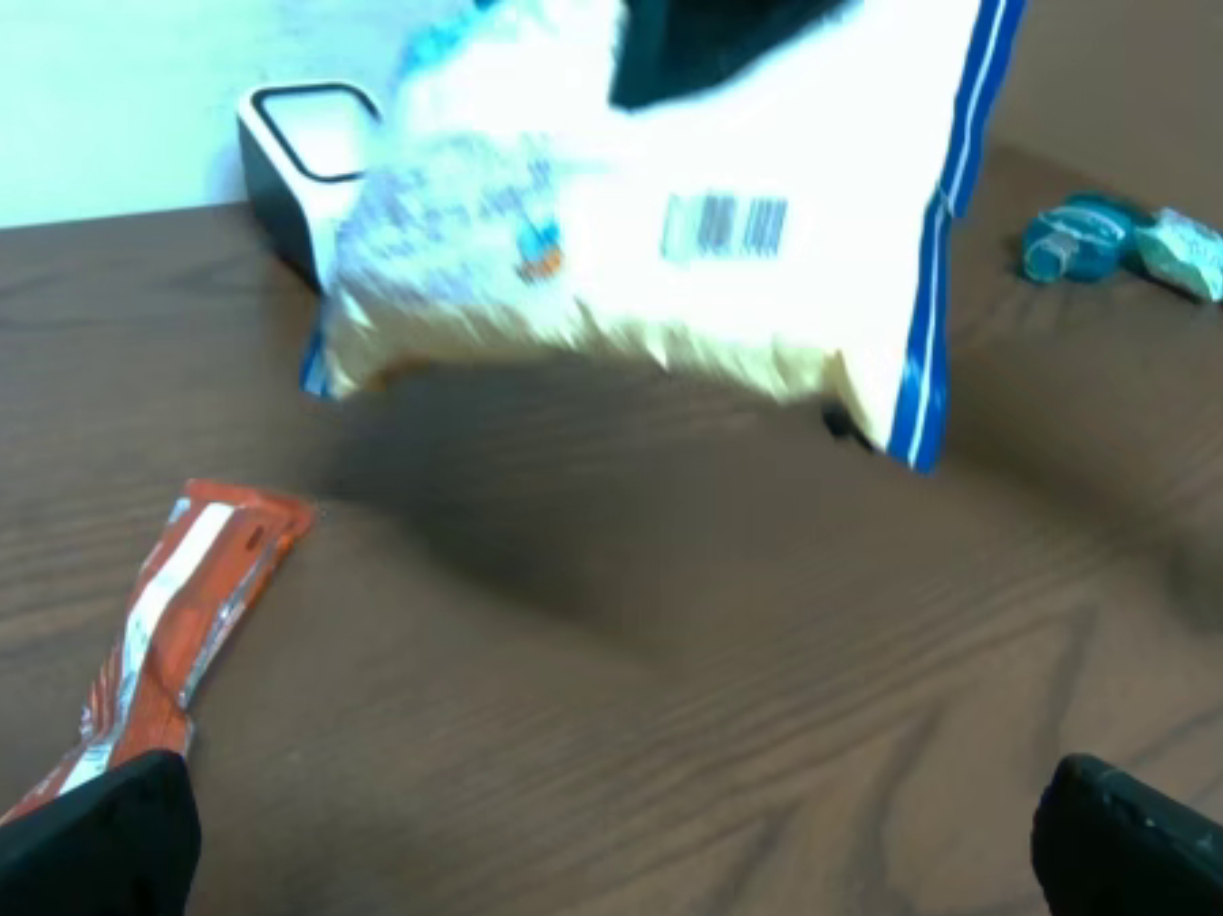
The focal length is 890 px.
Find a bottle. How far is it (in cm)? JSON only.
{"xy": [1077, 243], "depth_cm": 69.1}
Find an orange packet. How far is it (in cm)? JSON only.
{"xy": [237, 525], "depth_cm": 35.7}
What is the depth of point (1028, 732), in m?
0.343
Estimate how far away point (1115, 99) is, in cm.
87.4
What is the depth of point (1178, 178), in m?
0.854
